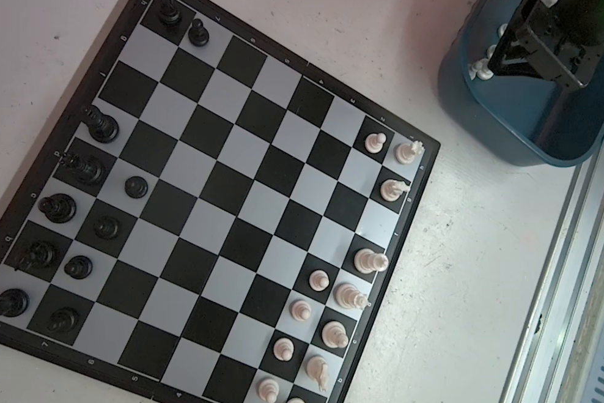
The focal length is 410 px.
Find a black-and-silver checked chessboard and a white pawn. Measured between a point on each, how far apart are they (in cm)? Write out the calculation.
Black-and-silver checked chessboard: at (243, 129), depth ≈ 33.7 cm
White pawn: at (268, 387), depth ≈ 32.0 cm
Difference in the image plane ≈ 19.2 cm
Depth difference = 33.7 - 32.0 = 1.7 cm
Straight-line distance = sqrt(difference in the image plane^2 + depth difference^2) = sqrt(19.2^2 + 1.7^2) = 19.3 cm
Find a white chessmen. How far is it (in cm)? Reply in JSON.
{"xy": [370, 262], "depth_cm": 32.9}
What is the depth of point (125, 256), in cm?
30.5
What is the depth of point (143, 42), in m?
0.319
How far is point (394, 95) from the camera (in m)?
0.397
